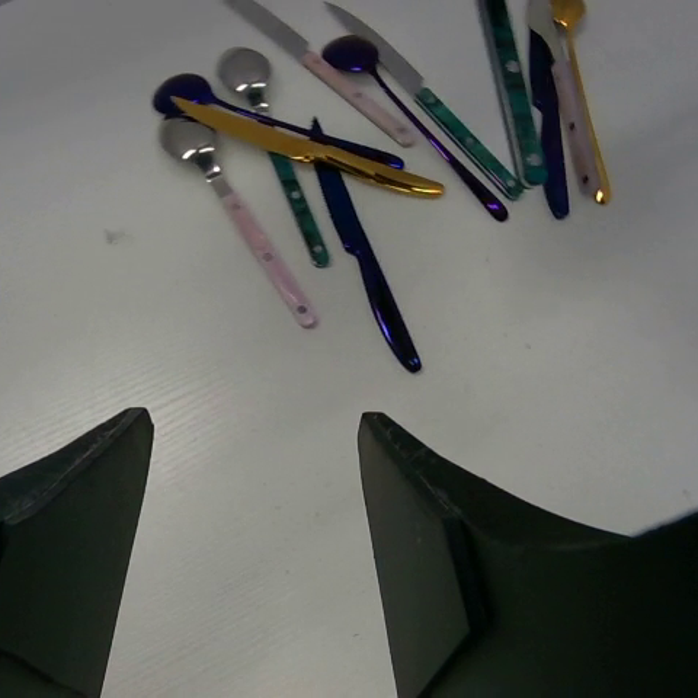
1. With the camera's leftward direction counted as positive, is the sideways correction the gripper needs to line up with the dark blue knife located at [365, 262] positive or negative?
Options: negative | positive
negative
2. If the photo were flipped upside down, which of the gold knife located at [310, 144] or the dark blue knife located at [365, 262] would end up nearer the bottom edge?
Options: the gold knife | the dark blue knife
the gold knife
